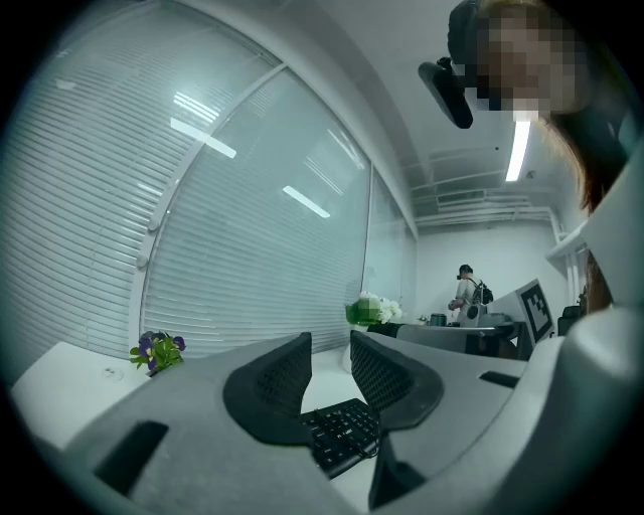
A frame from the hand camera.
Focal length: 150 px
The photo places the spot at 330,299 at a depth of 767mm.
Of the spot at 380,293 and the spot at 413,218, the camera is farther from the spot at 413,218.
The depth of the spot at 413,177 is 1851mm.
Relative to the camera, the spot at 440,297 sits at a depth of 1934mm.
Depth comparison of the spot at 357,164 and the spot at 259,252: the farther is the spot at 357,164.
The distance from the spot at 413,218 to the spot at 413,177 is 609mm.
